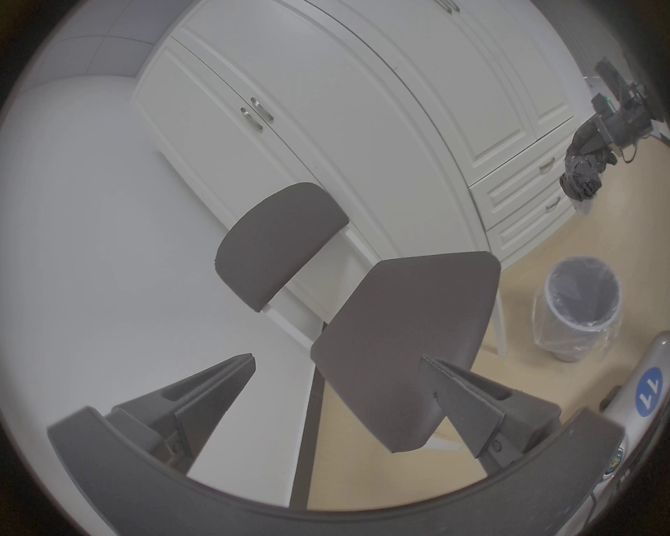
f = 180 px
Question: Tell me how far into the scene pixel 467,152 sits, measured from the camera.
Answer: ~435 mm.

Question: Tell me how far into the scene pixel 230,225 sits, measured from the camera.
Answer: ~649 mm.

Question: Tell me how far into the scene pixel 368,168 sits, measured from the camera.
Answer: ~511 mm.

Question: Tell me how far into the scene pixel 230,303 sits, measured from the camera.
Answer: ~734 mm.

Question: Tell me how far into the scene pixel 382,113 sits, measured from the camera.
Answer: ~420 mm.

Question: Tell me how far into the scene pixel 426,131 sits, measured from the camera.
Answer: ~428 mm.

